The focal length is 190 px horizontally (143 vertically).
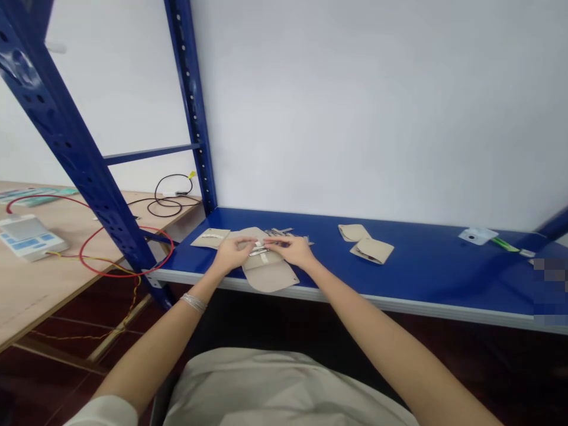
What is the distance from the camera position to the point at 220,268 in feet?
1.16

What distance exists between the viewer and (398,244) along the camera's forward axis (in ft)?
2.15

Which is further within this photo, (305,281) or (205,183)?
(205,183)

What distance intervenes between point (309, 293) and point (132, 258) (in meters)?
0.39

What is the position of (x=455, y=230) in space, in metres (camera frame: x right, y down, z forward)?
(0.525, 0.072, 0.646)

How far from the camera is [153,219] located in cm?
50.9

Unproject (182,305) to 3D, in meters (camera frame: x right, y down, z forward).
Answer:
(-0.173, 0.211, 0.297)

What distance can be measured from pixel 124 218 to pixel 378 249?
57.4 centimetres

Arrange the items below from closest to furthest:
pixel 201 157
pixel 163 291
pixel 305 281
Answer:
pixel 305 281 → pixel 163 291 → pixel 201 157

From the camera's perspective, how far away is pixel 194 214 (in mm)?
765

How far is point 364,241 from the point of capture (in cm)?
54.0

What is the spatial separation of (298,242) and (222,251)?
17.0 centimetres

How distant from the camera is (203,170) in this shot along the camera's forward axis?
24.42 inches

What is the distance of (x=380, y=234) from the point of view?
0.64m

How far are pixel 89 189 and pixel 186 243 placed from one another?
28.0cm

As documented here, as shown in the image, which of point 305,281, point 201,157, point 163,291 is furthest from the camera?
point 201,157

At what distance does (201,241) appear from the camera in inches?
18.90

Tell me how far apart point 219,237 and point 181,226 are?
0.41 meters

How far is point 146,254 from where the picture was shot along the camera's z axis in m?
0.37

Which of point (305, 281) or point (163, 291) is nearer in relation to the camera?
point (305, 281)

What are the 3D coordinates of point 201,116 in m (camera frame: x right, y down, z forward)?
(-0.237, -0.369, 0.520)

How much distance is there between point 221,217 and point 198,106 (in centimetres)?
49.4

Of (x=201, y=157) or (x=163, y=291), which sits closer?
(x=163, y=291)
